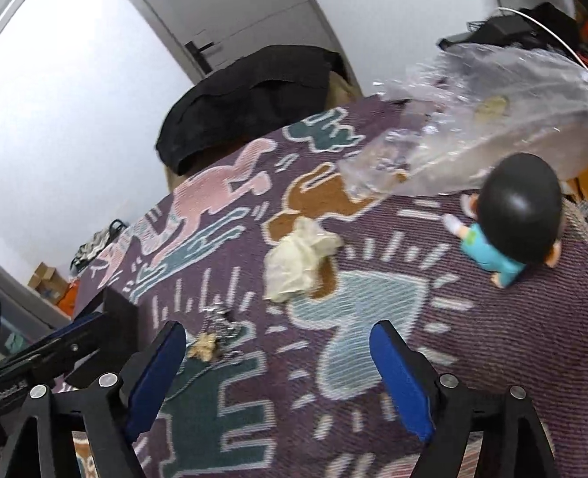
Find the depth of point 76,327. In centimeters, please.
12.2 cm
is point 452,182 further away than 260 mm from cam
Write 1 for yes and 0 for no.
0
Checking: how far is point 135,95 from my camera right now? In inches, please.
50.1 in
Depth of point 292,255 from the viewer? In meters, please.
0.226 m
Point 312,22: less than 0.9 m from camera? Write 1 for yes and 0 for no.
0
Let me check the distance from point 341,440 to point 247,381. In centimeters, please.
9.2 cm
